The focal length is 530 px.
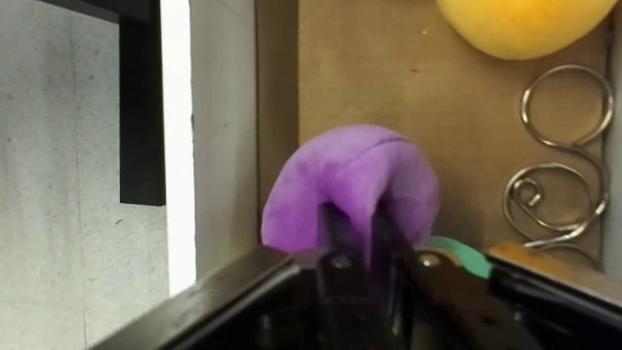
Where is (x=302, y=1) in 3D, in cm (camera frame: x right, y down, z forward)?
(-0.4, -8.0, 25.1)

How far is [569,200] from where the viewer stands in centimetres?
23.3

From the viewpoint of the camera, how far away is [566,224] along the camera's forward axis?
23.4cm

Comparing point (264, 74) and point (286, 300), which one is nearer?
point (286, 300)

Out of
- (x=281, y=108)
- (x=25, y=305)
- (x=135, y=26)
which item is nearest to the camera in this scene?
(x=281, y=108)

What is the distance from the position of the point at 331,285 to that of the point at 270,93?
0.155 meters

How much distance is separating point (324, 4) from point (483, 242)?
0.129 meters

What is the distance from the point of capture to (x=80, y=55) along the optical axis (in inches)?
31.02

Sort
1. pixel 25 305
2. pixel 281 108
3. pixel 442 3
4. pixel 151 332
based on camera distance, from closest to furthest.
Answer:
pixel 151 332 → pixel 442 3 → pixel 281 108 → pixel 25 305

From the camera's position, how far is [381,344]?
0.095 metres

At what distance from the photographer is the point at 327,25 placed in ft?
0.818

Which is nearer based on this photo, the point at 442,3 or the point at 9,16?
the point at 442,3

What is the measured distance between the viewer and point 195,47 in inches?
7.55

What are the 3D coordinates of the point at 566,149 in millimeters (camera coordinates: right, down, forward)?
(107, -11, 232)

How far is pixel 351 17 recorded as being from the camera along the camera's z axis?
0.810ft

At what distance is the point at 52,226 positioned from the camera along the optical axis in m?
0.825

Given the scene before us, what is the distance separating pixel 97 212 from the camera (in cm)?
80.5

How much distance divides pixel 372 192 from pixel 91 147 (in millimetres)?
732

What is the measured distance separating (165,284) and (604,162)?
0.670 m

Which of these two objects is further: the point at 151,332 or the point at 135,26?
the point at 135,26

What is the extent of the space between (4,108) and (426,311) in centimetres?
88.5

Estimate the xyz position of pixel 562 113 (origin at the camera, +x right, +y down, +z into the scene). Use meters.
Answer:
(0.106, -0.026, 0.234)

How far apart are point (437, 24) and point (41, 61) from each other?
0.743 m
